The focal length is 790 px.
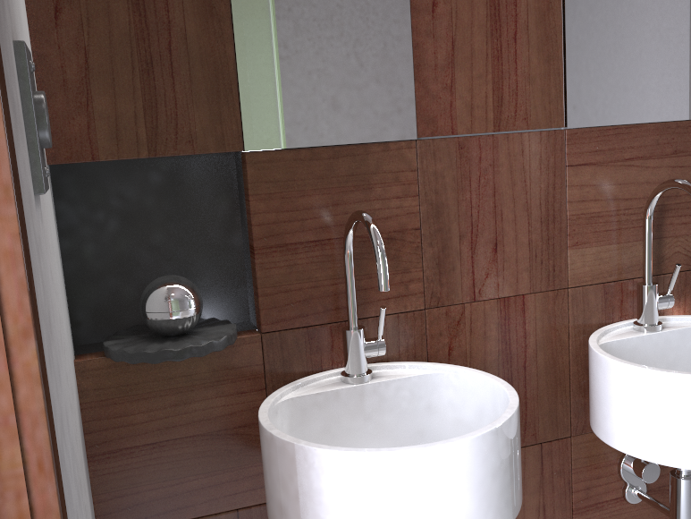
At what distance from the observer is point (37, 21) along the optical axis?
123 centimetres

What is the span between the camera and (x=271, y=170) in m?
1.37

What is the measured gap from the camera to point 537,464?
162cm

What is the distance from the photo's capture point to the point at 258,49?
4.37 ft

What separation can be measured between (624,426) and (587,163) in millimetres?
519

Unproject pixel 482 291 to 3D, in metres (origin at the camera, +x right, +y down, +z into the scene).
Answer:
(0.27, 0.06, 1.53)

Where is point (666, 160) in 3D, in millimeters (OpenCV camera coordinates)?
(663, -204, 1622)

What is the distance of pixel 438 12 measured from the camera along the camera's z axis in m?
1.42

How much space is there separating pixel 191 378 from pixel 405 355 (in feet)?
1.31

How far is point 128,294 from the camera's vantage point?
1437mm

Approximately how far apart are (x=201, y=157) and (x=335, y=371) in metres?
0.46

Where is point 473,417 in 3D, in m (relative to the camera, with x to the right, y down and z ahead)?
(0.23, 0.28, 1.39)

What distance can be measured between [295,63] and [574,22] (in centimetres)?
56

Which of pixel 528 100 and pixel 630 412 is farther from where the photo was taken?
pixel 528 100

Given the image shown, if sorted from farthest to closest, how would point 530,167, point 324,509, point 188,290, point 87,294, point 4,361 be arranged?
1. point 530,167
2. point 87,294
3. point 188,290
4. point 324,509
5. point 4,361

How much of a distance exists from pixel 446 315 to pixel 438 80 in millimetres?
437

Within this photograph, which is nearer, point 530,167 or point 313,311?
point 313,311

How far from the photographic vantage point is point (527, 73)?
150 cm

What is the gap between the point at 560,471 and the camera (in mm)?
1643

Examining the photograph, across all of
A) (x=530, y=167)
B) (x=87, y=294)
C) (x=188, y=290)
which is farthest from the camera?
(x=530, y=167)

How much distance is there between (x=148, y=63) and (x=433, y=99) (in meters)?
0.50

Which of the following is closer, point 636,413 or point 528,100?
point 636,413

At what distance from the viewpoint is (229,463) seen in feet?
4.65
